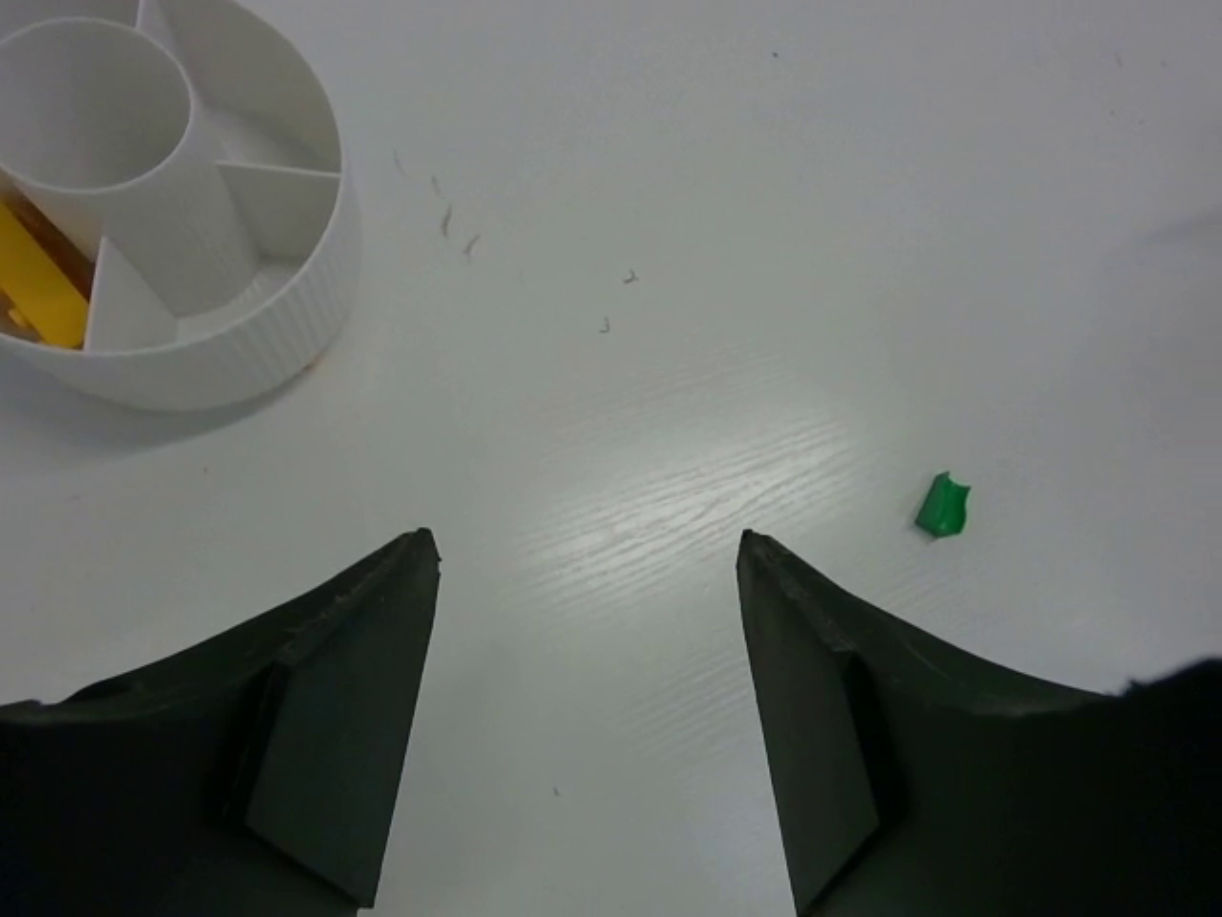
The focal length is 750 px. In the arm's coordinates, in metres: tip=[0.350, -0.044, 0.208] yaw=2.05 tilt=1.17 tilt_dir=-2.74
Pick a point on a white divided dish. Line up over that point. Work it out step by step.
White divided dish: at (239, 256)
Spot straight below the gripper: (525, 625)
Gap right in the picture: about -0.121 m
Gap up in the picture: about 0.140 m
Picture right, in the arm's axes = (cos(yaw), sin(yaw)) = (cos(2.05), sin(2.05)) = (-0.461, 0.887)
Picture up, in the arm's axes = (-sin(yaw), cos(yaw)) = (-0.887, -0.461)
Move = gap right * picture right + gap up * picture up = -0.121 * (-0.461, 0.887) + 0.140 * (-0.887, -0.461) = (-0.068, -0.172) m
Target = tip + move = (0.350, -0.044) + (-0.068, -0.172) = (0.282, -0.216) m
Length of the move = sqrt((-0.068)^2 + (-0.172)^2) = 0.185 m
Lined up to begin with (within 0.02 m)? 0.185 >= 0.02, so no
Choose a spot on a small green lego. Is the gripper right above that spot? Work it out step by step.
Small green lego: at (944, 511)
Spot straight below the gripper: (525, 625)
Gap right in the picture: about 0.213 m
Gap up in the picture: about 0.057 m
Picture right, in the arm's axes = (cos(yaw), sin(yaw)) = (cos(2.05), sin(2.05)) = (-0.461, 0.887)
Picture up, in the arm's axes = (-sin(yaw), cos(yaw)) = (-0.887, -0.461)
Move = gap right * picture right + gap up * picture up = 0.213 * (-0.461, 0.887) + 0.057 * (-0.887, -0.461) = (-0.149, 0.163) m
Target = tip + move = (0.350, -0.044) + (-0.149, 0.163) = (0.201, 0.119) m
Length of the move = sqrt((-0.149)^2 + 0.163^2) = 0.221 m
Lined up (within 0.02 m)? 0.221 >= 0.02, so no
